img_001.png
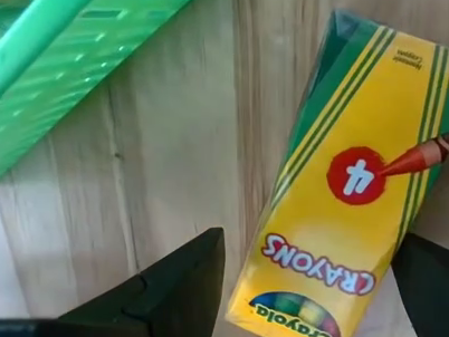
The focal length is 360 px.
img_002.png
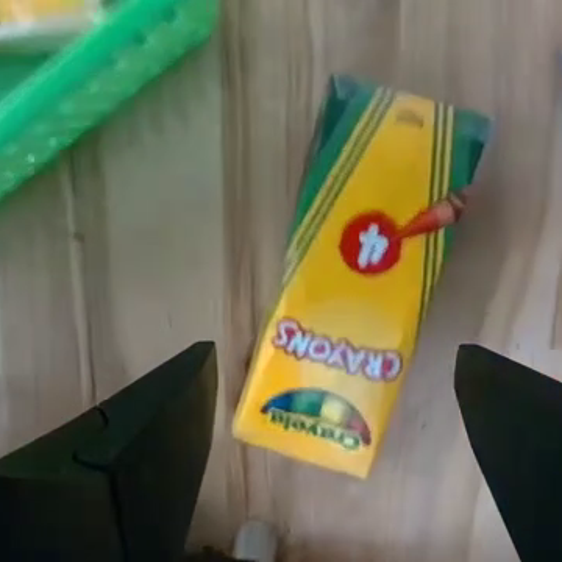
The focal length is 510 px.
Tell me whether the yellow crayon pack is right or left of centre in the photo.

right

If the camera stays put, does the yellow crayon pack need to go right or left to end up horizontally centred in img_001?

left

